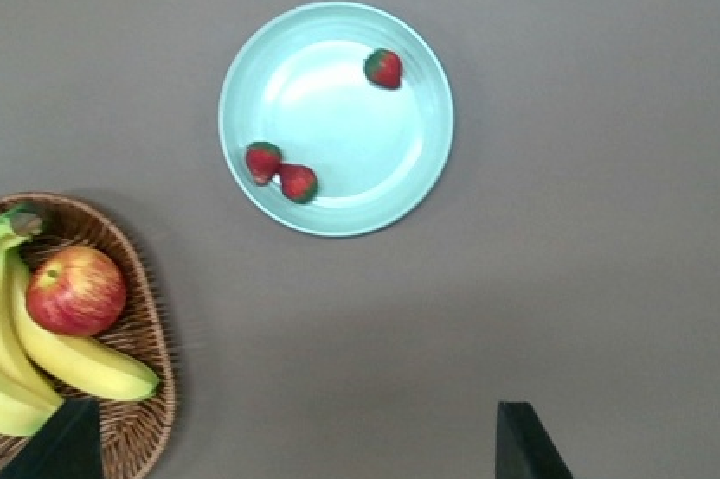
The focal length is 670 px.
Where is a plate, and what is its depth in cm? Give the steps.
Pixel: (296, 90)
Edge pixels: (218, 119), (452, 119)
Apparent size = 452 - 218 = 234 px
Physical size: about 19.8 cm
Depth = focal length * physical size / apparent size = 670 * 19.8 / 234 = 56.7 cm
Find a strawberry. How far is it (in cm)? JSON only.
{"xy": [381, 64], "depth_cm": 55.6}
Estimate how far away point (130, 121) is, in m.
0.60
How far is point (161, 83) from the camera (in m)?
0.60
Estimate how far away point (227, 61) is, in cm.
59.5
